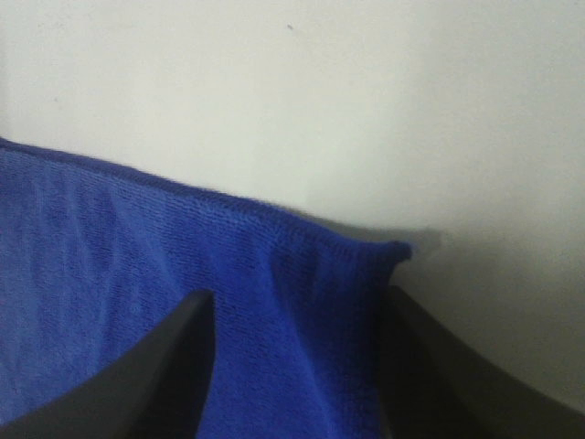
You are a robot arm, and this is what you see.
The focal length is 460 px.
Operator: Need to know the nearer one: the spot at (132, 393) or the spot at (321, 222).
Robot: The spot at (132, 393).
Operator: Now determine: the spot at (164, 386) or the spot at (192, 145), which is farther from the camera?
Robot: The spot at (192, 145).
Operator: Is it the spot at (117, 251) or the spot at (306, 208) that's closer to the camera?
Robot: The spot at (306, 208).
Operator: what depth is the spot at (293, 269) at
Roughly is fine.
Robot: 129 millimeters.
